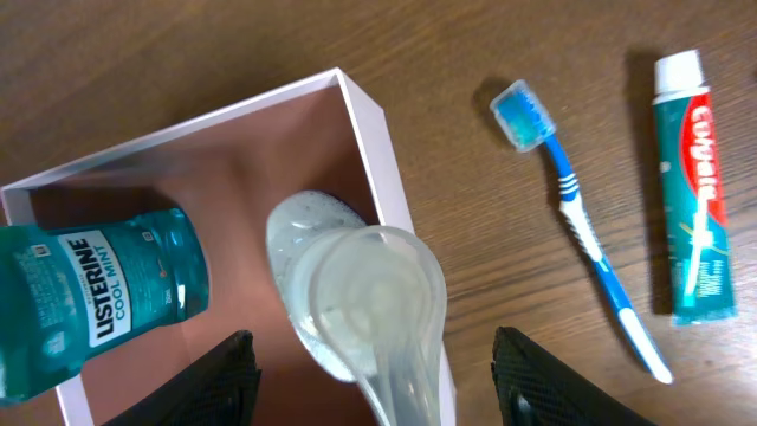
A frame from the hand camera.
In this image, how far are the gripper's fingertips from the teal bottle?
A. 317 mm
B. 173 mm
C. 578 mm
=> B
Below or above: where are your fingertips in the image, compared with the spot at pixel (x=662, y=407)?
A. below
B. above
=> B
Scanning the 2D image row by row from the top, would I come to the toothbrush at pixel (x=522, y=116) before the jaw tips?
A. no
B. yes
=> B
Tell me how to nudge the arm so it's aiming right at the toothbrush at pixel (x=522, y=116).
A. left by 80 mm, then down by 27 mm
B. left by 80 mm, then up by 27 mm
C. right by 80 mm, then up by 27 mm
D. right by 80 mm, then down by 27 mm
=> C
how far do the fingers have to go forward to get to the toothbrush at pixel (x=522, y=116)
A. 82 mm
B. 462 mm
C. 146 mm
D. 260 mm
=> C
